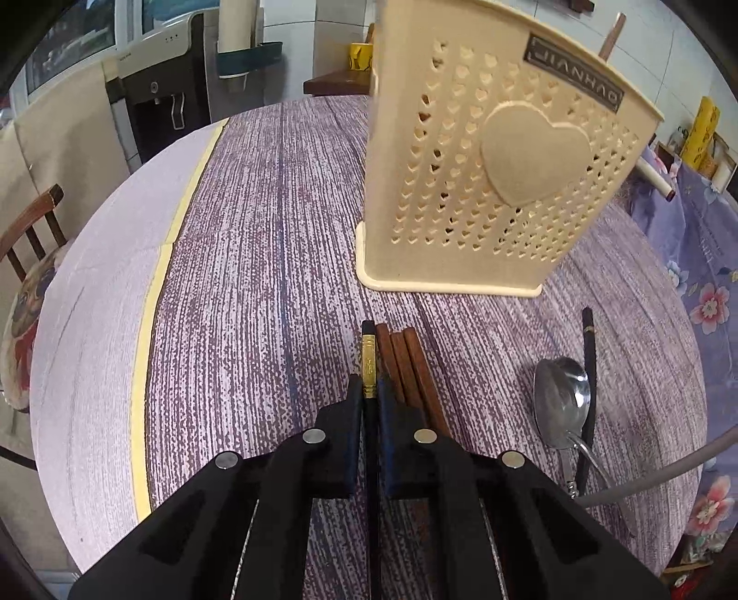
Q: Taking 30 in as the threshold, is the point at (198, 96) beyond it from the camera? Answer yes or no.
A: No
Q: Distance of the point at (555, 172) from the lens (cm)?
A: 9.5 cm
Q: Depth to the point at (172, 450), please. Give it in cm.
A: 10.1 cm
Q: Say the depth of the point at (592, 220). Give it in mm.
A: 118 mm
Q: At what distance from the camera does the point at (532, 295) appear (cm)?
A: 17.5 cm
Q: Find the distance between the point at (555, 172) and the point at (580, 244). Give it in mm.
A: 189 mm
